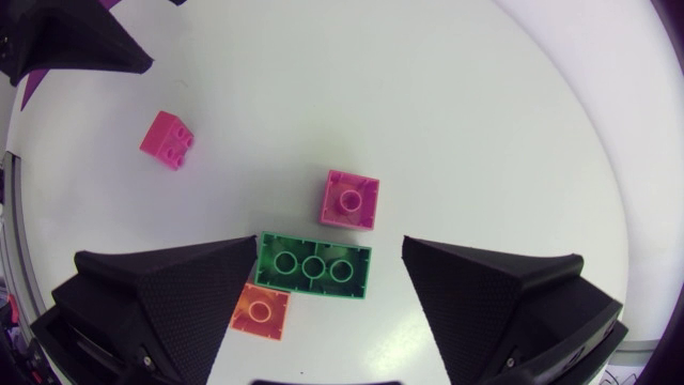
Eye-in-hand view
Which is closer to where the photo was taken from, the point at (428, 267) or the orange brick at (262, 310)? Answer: The point at (428, 267)
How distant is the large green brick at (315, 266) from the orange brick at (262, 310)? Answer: Approximately 4.2cm
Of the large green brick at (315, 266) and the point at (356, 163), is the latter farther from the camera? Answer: Yes
